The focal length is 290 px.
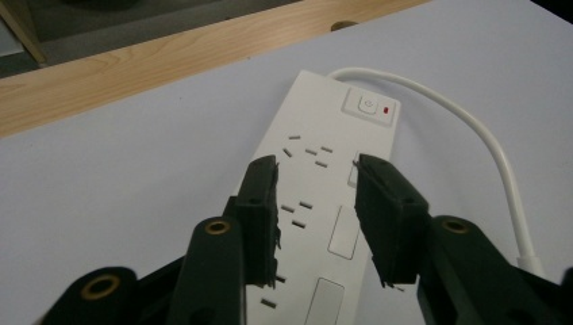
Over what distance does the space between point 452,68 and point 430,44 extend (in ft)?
0.132

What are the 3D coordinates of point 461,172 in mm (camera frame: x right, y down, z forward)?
(135, 8, 226)

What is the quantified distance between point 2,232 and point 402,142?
0.911ft

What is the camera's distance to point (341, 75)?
26.4 centimetres

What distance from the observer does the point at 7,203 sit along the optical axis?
0.606 ft

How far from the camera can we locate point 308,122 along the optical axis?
20.7cm

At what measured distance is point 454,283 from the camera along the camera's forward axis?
2.25 inches

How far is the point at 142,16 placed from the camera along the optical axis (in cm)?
142.4

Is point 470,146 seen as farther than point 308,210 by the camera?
Yes

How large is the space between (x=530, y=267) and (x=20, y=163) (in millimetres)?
323

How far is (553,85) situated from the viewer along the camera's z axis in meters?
0.294

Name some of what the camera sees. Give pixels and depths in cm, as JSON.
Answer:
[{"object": "strip", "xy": [338, 127], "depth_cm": 20.7}, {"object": "red light", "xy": [385, 110], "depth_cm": 21.8}]

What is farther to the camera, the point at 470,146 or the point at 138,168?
the point at 470,146

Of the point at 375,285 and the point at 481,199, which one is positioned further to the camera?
the point at 481,199

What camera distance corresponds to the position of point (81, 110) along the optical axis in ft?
0.839

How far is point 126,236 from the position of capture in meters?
0.180

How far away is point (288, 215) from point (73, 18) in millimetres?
1736

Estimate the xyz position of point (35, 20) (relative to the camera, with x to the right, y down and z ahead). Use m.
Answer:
(-1.162, -0.656, 1.350)
